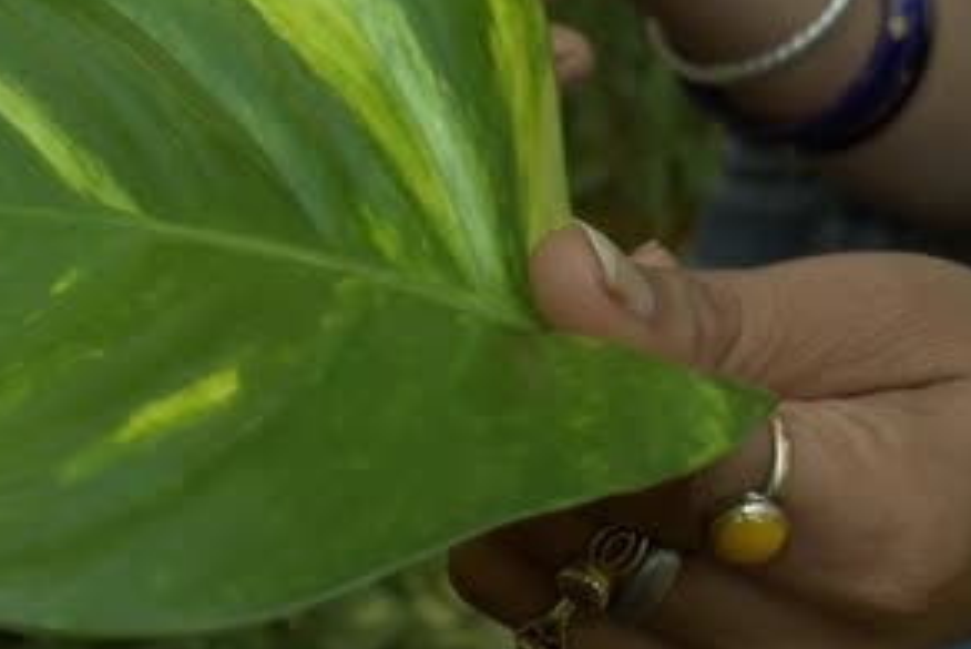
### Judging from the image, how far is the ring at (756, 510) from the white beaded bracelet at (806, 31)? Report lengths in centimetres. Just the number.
23.8

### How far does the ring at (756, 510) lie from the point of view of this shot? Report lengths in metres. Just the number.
0.417

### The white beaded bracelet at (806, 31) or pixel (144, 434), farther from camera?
white beaded bracelet at (806, 31)

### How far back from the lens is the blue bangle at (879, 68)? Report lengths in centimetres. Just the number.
63.7

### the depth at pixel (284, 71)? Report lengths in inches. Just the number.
16.0

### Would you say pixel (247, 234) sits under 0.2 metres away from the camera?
nope

